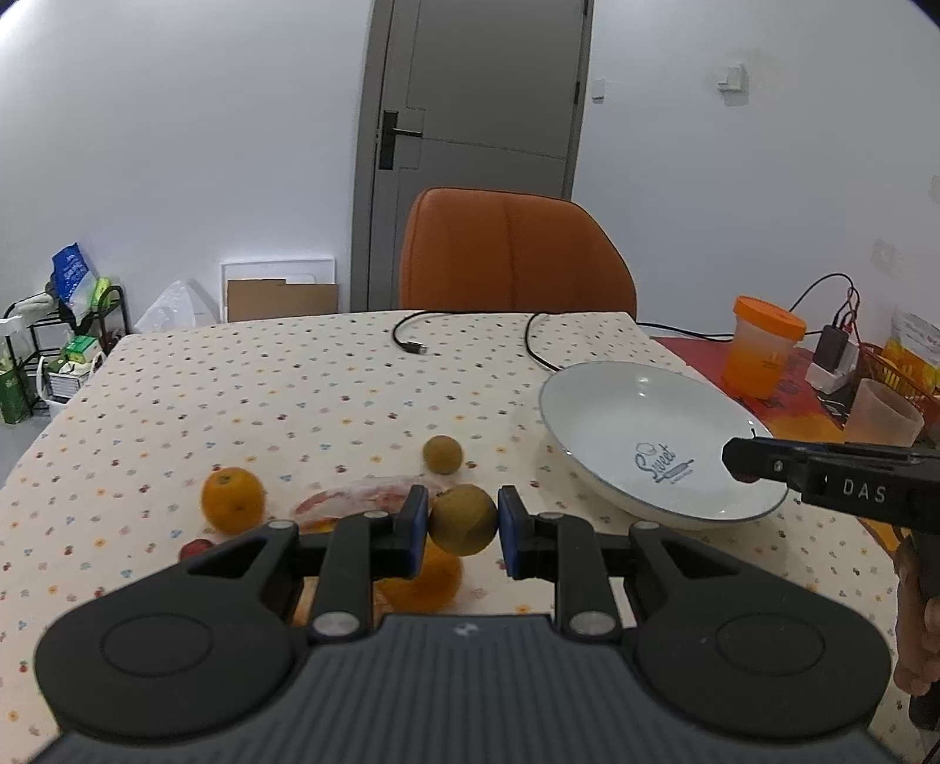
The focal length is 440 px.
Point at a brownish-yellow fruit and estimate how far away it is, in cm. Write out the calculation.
Location: (463, 520)
Endpoints: (463, 484), (463, 556)
Apparent size = 556 - 484 = 72 px
Actual size: about 2.3 cm
Depth = focal length * actual size / apparent size = 440 * 2.3 / 72 = 14.1 cm
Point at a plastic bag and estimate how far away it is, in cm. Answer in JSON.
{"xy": [365, 497], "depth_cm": 20.8}
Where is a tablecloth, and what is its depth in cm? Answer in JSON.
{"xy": [265, 382], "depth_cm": 36.5}
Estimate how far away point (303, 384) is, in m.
0.369
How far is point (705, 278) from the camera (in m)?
1.052
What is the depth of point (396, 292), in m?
1.717
